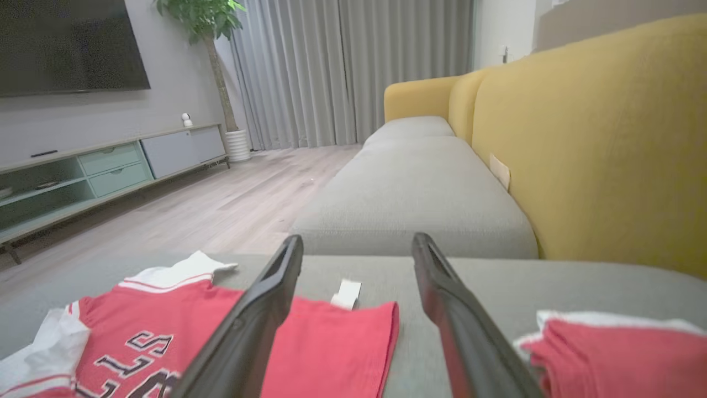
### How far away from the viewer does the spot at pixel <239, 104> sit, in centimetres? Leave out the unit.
378.9

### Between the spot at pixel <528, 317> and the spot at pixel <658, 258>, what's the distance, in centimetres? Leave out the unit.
33.2

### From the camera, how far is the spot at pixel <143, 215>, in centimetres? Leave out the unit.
189.7

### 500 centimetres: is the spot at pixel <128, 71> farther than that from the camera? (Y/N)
N

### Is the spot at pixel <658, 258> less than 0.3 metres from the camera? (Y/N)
N

